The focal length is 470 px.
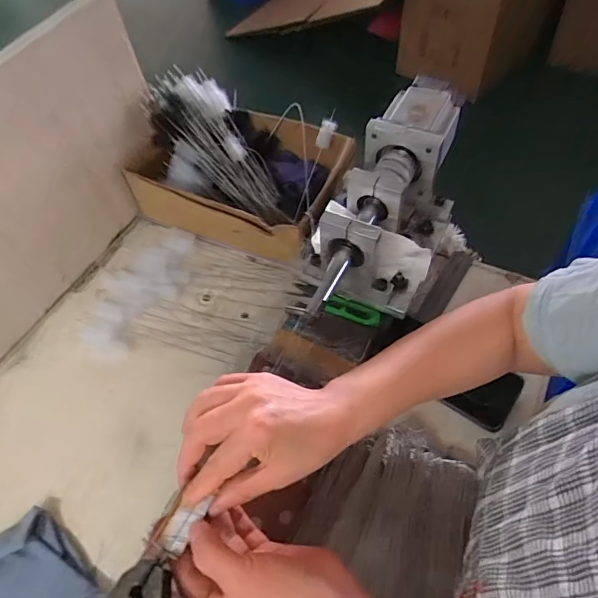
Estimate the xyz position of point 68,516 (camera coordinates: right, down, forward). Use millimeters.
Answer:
(-244, 230, 494)

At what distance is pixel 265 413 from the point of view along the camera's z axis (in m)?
0.321

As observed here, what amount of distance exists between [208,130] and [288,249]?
22.8 centimetres

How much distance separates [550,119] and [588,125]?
0.514ft

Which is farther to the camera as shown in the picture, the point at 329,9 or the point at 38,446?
the point at 329,9

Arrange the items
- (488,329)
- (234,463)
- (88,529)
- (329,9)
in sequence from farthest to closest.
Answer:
(329,9)
(88,529)
(488,329)
(234,463)

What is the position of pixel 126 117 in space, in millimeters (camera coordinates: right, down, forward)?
(-235, -247, 634)

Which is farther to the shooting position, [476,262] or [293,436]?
[476,262]

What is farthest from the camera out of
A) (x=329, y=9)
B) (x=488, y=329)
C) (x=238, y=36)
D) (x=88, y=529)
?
(x=238, y=36)

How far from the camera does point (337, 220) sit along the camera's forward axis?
46.0cm

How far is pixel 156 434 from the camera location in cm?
54.0

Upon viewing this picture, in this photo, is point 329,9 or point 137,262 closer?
point 137,262

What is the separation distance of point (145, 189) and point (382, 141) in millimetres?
327

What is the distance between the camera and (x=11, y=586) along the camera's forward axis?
0.445 meters

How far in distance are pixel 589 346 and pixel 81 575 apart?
48.6cm

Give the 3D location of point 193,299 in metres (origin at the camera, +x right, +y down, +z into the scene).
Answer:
(-0.144, 0.000, 0.637)

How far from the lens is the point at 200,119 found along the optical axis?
0.670m

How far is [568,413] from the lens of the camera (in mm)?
300

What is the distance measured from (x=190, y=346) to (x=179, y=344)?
0.015 metres

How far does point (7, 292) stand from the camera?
57.8 centimetres

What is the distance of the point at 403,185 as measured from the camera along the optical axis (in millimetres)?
479

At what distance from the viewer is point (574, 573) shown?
0.235m

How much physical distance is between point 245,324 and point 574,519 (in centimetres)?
43.0
